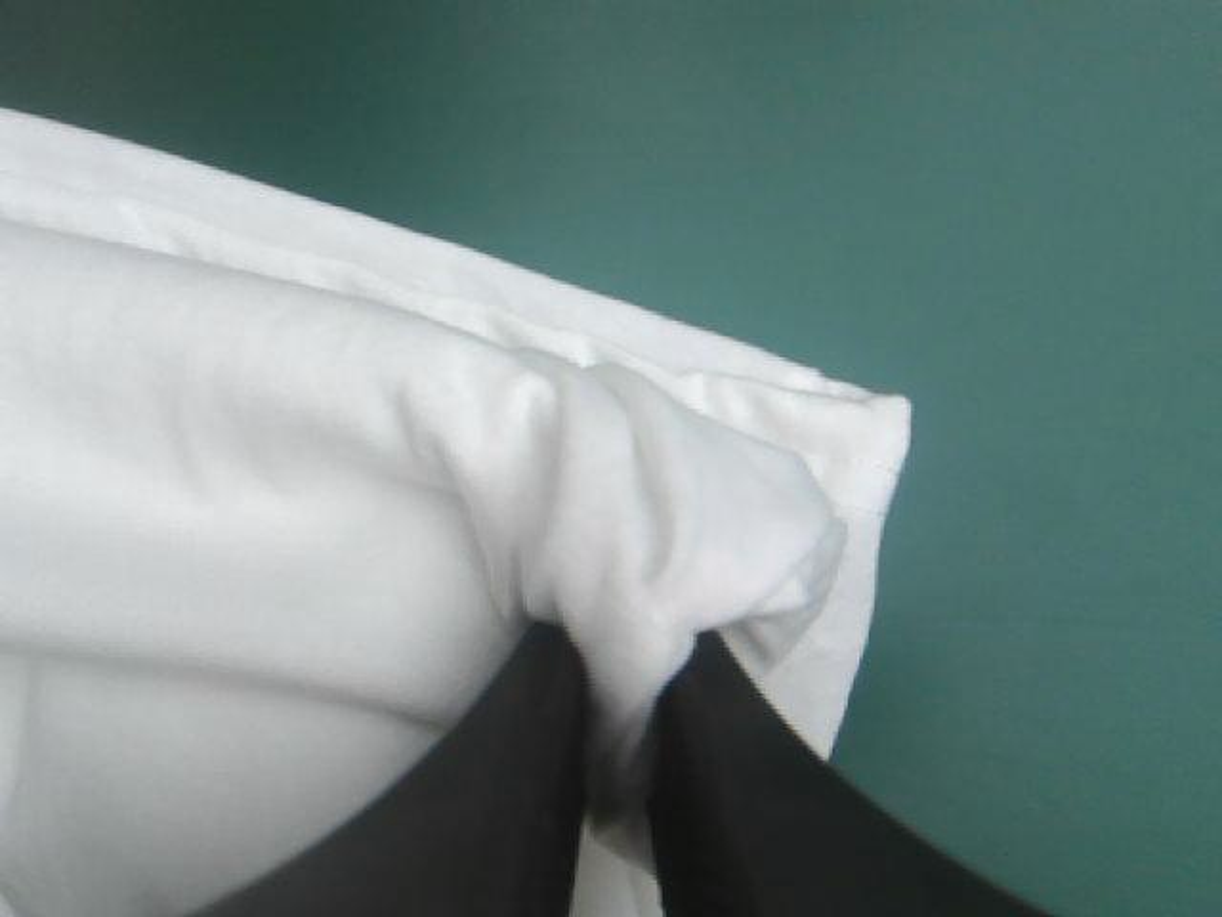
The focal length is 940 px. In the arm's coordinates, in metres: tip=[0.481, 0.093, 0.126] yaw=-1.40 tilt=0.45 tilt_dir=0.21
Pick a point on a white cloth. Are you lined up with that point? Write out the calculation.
White cloth: at (319, 444)
Going straight down, the gripper lands at: (619, 662)
Error right in the picture ≈ -0.044 m
Error up in the picture ≈ 0.028 m
Picture right, in the arm's axes = (cos(yaw), sin(yaw)) = (cos(-1.40), sin(-1.40)) = (0.170, -0.985)
Picture up, in the arm's axes = (-sin(yaw), cos(yaw)) = (0.985, 0.170)
Move = error right × picture right + error up × picture up = -0.044 × (0.170, -0.985) + 0.028 × (0.985, 0.170) = (0.020, 0.048) m
Goal = tip + move = (0.481, 0.093) + (0.020, 0.048) = (0.501, 0.141) m
Length of the move = √(0.020² + 0.048²) = 0.052 m
Lined up (within 0.02 m)? 0.052 ≥ 0.02, so no
